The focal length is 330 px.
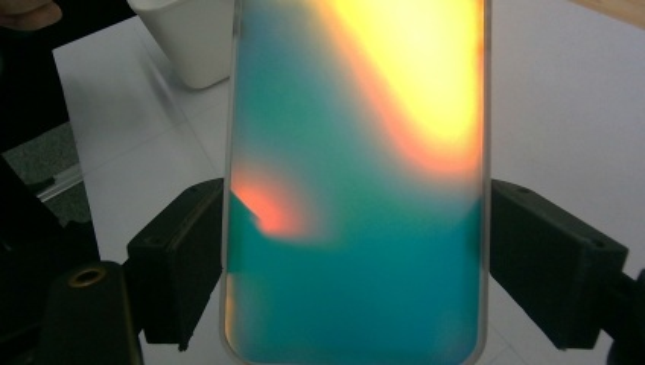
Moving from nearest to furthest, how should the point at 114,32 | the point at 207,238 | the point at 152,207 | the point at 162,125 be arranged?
the point at 207,238 < the point at 152,207 < the point at 162,125 < the point at 114,32

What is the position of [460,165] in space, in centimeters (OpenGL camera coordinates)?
(3.4, 0.4, -8.2)

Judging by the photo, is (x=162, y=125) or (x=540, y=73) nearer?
(x=540, y=73)

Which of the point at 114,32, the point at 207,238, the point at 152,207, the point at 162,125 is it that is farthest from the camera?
the point at 114,32

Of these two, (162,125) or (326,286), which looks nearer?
(326,286)

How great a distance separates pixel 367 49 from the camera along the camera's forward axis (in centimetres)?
8.3

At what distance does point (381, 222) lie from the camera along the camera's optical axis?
0.265 ft

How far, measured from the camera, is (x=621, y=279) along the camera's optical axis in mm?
62

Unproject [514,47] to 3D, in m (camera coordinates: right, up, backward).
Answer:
(0.186, 0.129, -0.316)

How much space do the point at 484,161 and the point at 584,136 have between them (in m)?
0.24

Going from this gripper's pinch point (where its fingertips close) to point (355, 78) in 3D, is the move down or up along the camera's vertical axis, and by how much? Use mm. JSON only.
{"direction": "up", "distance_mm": 32}

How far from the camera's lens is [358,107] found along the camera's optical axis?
3.22 inches

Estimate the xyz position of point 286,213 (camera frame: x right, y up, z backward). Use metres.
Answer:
(-0.009, -0.008, -0.081)

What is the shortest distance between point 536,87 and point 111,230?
379 mm

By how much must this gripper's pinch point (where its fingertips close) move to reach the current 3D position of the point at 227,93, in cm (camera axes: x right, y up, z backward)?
(-10.6, 9.8, -22.8)

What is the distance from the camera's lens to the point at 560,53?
30.3 centimetres

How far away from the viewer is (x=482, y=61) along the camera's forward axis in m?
0.08

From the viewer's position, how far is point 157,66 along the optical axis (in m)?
0.39

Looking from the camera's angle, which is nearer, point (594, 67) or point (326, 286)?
point (326, 286)

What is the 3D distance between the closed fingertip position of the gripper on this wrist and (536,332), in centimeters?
15.6

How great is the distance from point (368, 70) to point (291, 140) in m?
0.03

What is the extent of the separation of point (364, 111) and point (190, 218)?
1.85 inches

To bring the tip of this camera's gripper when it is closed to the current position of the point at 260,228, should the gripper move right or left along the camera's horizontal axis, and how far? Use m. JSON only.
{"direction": "left", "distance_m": 0.024}

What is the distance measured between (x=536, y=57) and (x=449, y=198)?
0.31 meters

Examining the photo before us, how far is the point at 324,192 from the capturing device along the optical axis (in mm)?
81

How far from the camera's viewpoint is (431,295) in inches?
3.16

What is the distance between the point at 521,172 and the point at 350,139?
0.701 ft
